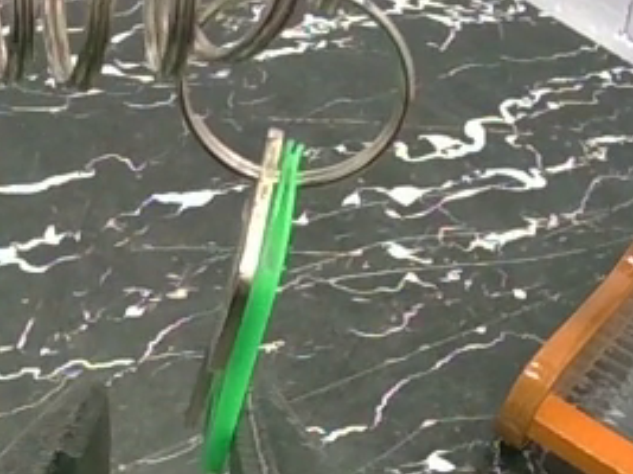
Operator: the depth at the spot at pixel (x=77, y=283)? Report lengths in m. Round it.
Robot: 0.41 m
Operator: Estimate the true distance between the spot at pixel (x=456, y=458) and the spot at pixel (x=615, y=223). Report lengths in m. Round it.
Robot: 0.20 m
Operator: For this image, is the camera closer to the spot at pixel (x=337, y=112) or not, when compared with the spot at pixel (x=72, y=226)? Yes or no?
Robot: no
